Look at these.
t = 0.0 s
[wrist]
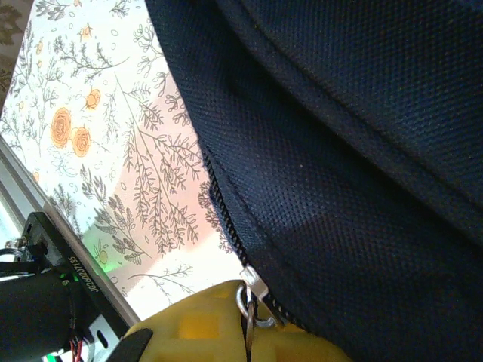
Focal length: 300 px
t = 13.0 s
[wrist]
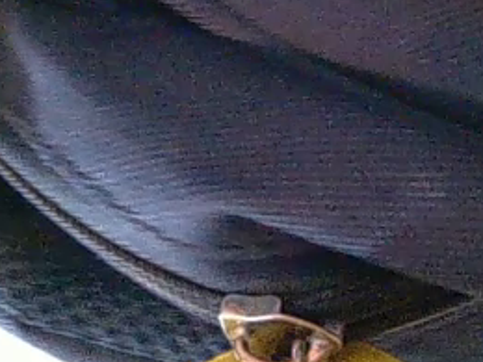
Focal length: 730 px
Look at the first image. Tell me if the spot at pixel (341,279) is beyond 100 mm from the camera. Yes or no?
no
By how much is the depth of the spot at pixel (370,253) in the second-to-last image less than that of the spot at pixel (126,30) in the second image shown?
34 mm
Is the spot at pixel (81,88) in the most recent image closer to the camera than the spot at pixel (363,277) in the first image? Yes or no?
no
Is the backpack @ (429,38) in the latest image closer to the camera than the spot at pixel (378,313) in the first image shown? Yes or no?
no
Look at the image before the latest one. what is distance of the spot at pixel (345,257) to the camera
around 77 mm
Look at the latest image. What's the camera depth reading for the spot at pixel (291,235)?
around 101 mm
